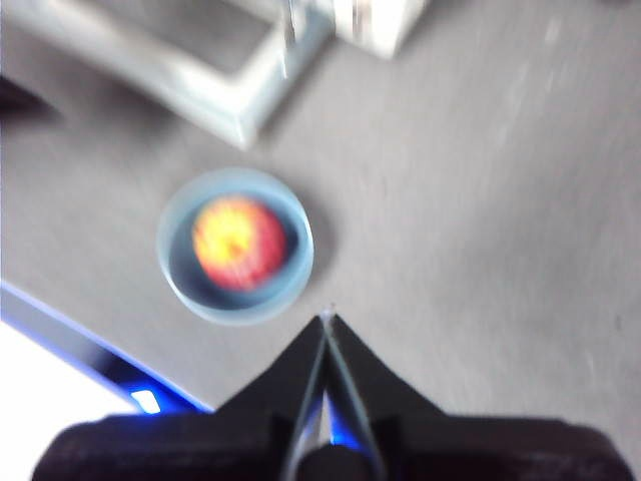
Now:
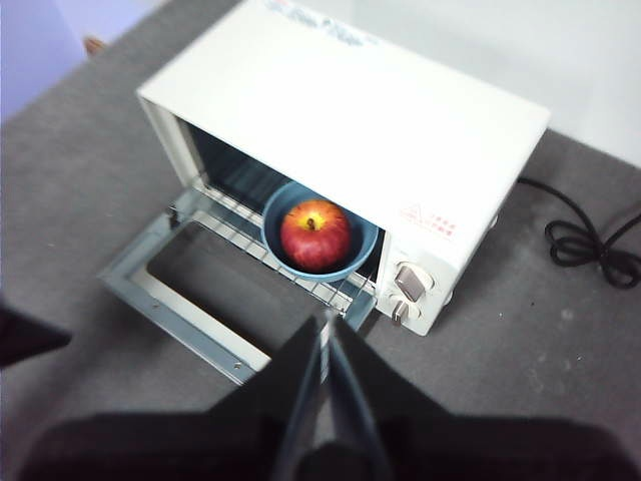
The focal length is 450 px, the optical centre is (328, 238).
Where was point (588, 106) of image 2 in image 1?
out of view
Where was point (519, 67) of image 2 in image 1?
out of view
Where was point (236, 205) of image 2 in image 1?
out of view
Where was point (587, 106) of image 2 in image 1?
out of view
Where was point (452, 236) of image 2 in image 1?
out of view
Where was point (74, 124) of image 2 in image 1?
out of view
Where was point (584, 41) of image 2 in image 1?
out of view
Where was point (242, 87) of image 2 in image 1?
out of view
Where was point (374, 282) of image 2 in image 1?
out of view
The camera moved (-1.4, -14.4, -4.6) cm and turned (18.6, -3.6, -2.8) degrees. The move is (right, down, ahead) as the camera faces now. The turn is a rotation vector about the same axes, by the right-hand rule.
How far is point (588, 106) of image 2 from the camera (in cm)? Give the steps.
Same point in image 1: out of view, so can't triangulate
Depth by eye ≈ 63.7 cm
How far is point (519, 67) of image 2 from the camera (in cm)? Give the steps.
Same point in image 1: out of view, so can't triangulate
Depth by eye ≈ 65.0 cm
